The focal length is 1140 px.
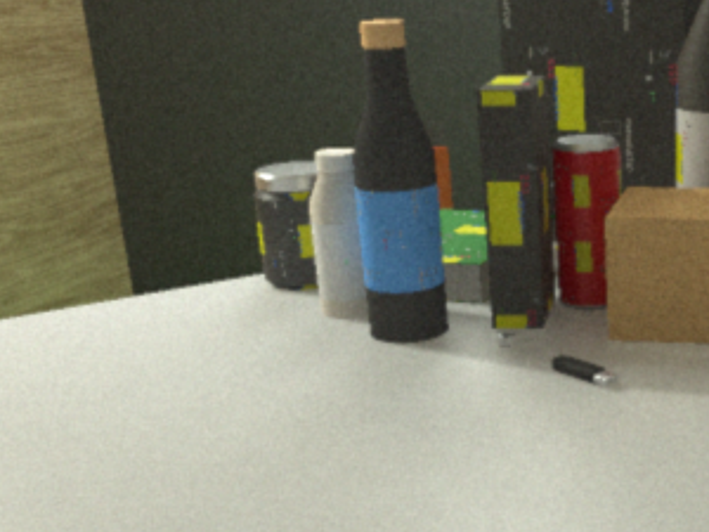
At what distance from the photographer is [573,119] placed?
1.059 meters

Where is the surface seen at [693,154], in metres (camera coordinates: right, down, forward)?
(0.269, -0.092, 0.896)

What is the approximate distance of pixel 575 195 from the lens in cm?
87.9

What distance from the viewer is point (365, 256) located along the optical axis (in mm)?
873

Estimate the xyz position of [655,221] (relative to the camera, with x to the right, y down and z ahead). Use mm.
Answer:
(210, -34, 794)

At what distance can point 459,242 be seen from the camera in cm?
101.3

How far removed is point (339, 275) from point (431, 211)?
4.48 inches

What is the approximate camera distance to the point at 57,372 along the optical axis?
2.908 feet

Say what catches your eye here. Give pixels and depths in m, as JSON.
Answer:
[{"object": "bottle", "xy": [336, 237], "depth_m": 0.926}, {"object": "box", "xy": [516, 199], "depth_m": 0.850}]

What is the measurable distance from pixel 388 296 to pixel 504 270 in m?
0.088

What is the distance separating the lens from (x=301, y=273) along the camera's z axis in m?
1.023

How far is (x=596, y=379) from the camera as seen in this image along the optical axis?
74.7 centimetres

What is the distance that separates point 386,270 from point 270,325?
0.131 metres

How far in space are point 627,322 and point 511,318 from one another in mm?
96

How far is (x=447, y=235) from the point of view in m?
1.040
